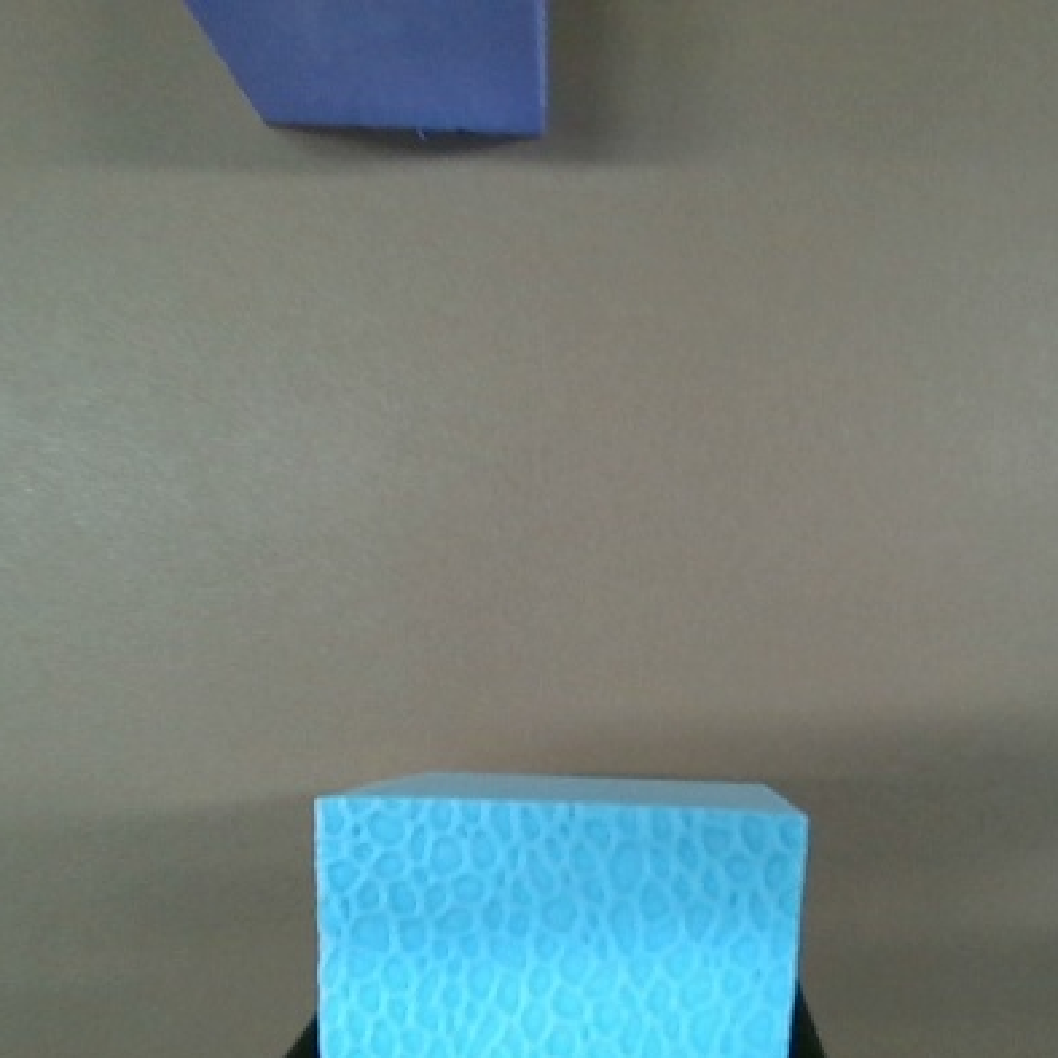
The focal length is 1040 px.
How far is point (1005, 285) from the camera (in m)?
0.230
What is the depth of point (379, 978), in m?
0.128
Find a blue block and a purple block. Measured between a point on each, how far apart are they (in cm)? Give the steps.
Blue block: at (559, 959), depth ≈ 12.8 cm
Purple block: at (390, 65), depth ≈ 19.0 cm
Difference in the image plane ≈ 15.0 cm
Depth difference = 19.0 - 12.8 = 6.2 cm
Total distance = √(difference in the image plane² + depth difference²) = √(15.0² + 6.2²) = 16.2 cm
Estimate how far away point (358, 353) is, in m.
0.219
